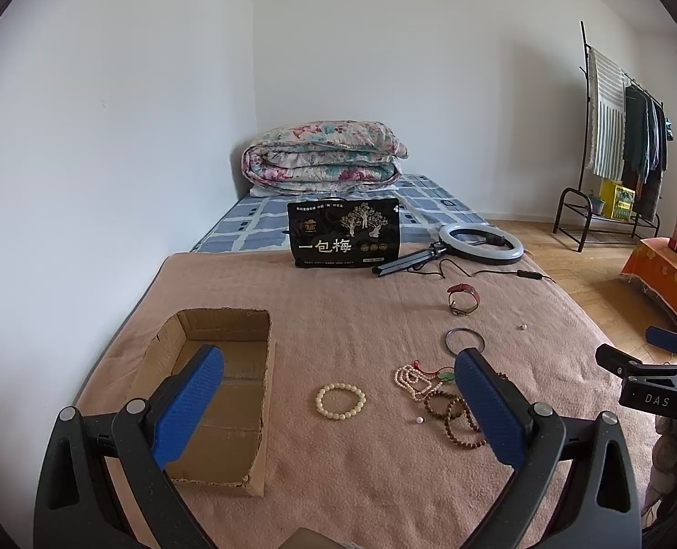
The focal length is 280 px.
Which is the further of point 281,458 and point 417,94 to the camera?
point 417,94

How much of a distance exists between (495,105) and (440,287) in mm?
1671

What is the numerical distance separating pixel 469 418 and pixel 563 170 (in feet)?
7.655

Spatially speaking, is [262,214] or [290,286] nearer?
[290,286]

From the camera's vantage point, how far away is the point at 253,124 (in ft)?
4.614

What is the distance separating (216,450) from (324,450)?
0.415 feet

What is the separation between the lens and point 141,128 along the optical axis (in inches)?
18.74

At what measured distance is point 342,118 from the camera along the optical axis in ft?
4.858

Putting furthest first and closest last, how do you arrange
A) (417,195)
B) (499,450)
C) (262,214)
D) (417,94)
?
(417,94), (417,195), (262,214), (499,450)

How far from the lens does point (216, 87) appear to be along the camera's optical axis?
85.8cm

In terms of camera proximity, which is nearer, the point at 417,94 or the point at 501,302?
the point at 501,302

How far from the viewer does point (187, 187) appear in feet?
2.453

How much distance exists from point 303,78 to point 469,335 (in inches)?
63.05

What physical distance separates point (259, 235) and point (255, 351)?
1.627 ft

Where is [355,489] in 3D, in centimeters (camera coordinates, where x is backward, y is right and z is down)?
(-23.2, 1.8, 22.6)

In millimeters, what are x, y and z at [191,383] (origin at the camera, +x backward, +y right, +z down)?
(-84, -52, 39)

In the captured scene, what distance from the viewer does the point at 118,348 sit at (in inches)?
15.06

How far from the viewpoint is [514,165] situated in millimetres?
1623

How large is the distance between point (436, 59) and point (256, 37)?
1105 mm

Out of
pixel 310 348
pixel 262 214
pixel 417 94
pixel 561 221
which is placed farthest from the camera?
pixel 561 221

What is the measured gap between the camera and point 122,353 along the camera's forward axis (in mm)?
375

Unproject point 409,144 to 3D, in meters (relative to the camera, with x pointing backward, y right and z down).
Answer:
(-1.571, 0.440, -0.800)

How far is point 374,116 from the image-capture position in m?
1.480
